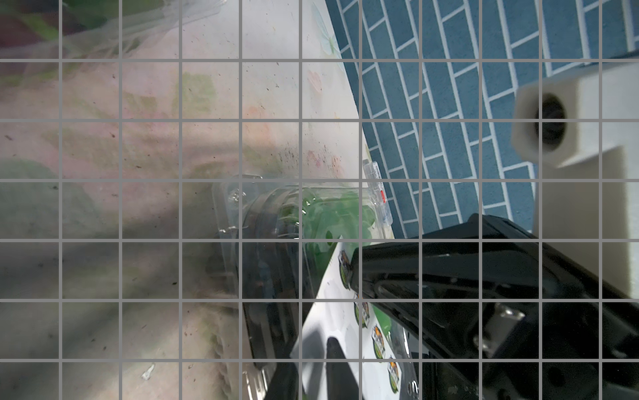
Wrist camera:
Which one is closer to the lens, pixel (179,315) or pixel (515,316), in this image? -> pixel (515,316)
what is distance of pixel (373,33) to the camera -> about 471 mm
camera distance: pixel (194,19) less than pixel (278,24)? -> yes
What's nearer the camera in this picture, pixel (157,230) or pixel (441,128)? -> pixel (157,230)
